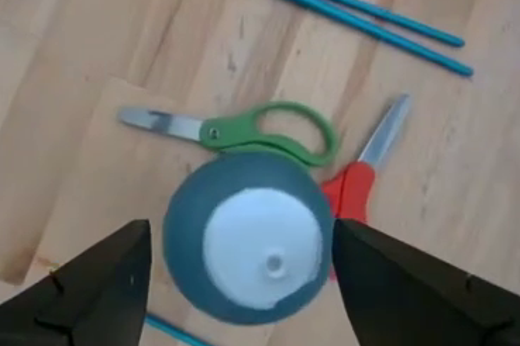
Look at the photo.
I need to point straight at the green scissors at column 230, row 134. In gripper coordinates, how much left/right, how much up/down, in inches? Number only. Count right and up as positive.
[0.3, -0.8]
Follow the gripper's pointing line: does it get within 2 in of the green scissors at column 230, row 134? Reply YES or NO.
YES
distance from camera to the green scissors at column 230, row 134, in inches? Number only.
10.0
